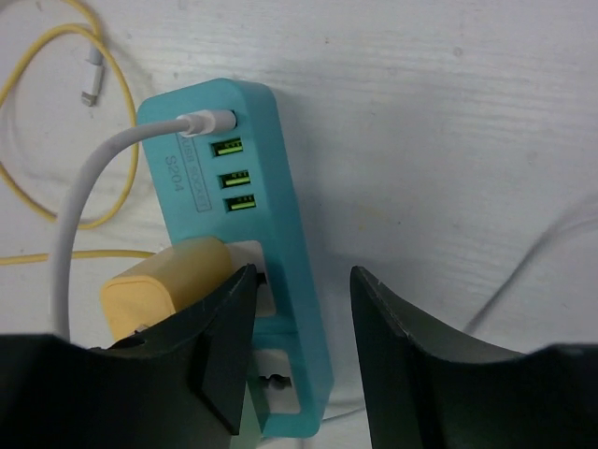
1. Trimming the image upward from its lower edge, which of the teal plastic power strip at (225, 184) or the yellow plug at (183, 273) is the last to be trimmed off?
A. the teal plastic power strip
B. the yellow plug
A
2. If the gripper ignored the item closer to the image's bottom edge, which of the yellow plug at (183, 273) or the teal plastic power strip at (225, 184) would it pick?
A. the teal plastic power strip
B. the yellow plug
A
